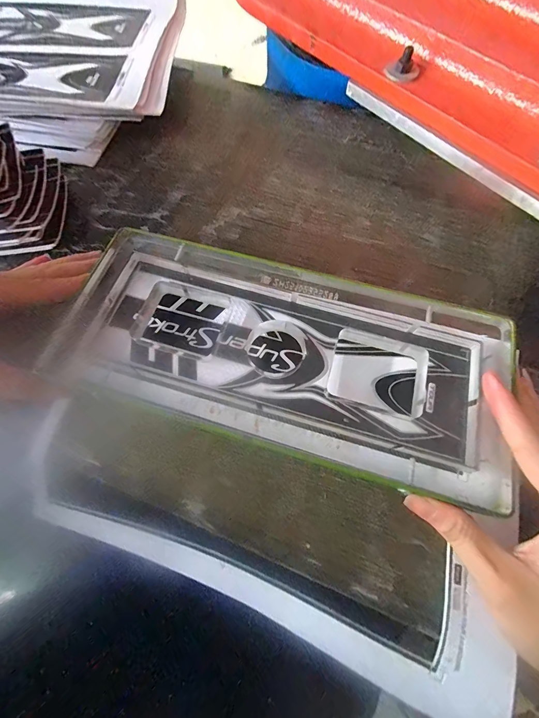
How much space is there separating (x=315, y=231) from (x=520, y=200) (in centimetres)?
15.5

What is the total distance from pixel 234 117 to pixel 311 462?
374 mm

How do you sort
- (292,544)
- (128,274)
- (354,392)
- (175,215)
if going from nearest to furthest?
(292,544) < (354,392) < (128,274) < (175,215)

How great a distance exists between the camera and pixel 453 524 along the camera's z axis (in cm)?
16.7

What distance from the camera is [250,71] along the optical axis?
2.592 feet

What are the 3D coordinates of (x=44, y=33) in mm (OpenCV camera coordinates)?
(-268, -389, 359)

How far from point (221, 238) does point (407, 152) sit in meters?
0.22

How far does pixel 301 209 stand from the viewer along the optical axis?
287 millimetres

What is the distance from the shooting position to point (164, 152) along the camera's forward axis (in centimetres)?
31.6

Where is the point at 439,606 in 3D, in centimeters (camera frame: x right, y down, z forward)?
(9.7, 14.1, 17.1)

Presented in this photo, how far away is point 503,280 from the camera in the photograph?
25.4 centimetres

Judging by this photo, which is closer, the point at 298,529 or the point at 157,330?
the point at 298,529

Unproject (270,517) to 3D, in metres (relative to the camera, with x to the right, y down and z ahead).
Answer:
(0.001, 0.101, 0.191)

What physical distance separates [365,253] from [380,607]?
258 mm

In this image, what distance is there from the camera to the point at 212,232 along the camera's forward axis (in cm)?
27.6

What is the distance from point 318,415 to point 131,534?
0.16m

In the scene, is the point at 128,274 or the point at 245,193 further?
the point at 245,193

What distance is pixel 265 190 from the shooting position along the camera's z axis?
29.7cm

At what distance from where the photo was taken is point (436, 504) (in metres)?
0.17

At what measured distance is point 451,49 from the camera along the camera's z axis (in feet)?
0.77

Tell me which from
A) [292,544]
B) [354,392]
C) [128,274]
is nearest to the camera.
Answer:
[292,544]

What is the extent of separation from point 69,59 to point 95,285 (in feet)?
0.98
